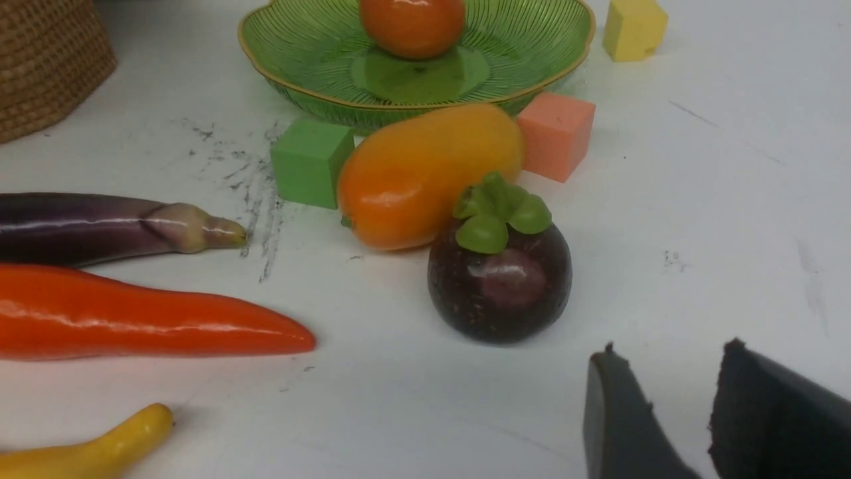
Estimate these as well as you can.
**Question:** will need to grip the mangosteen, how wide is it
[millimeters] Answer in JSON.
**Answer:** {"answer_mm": 60}

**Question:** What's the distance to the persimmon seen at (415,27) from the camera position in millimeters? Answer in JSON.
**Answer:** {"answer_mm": 441}

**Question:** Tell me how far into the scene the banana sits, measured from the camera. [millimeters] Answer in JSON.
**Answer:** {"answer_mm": 215}

